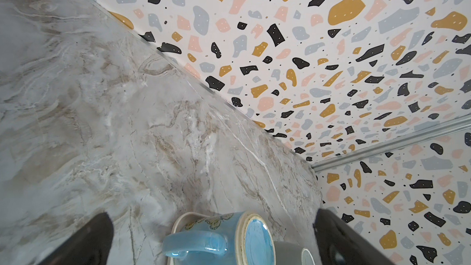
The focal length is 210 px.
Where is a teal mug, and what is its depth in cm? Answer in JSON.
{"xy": [221, 248], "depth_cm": 23.5}
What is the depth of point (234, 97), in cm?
60.9
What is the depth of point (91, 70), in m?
0.315
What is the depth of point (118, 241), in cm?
25.3
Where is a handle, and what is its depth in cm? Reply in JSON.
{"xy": [182, 242], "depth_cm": 23.5}
